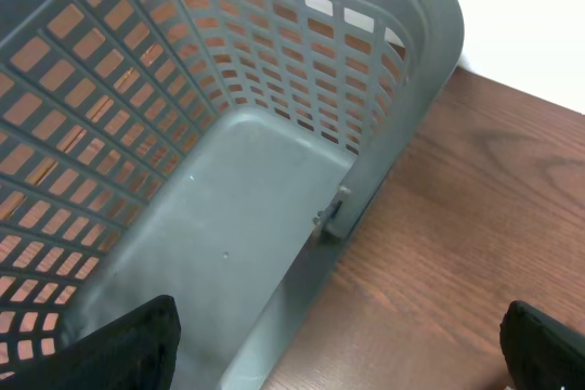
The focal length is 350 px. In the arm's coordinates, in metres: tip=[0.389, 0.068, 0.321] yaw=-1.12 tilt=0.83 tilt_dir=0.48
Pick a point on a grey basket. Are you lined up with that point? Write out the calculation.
Grey basket: pixel (407, 99)
Spot straight below the gripper: (351, 329)
Gap right in the picture ≈ 0.031 m
Gap up in the picture ≈ 0.107 m
Picture right, in the arm's axes = (cos(yaw), sin(yaw)) = (cos(-1.12), sin(-1.12)) = (0.436, -0.900)
Picture up, in the arm's axes = (-sin(yaw), cos(yaw)) = (0.900, 0.436)
Move = gap right · picture right + gap up · picture up = 0.031 · (0.436, -0.900) + 0.107 · (0.900, 0.436) = (0.110, 0.019) m
Target = tip + move = (0.389, 0.068) + (0.110, 0.019) = (0.499, 0.087) m
Distance to move = √(0.110² + 0.019²) = 0.112 m
Lined up (within 0.02 m)? 0.112 ≥ 0.02, so no
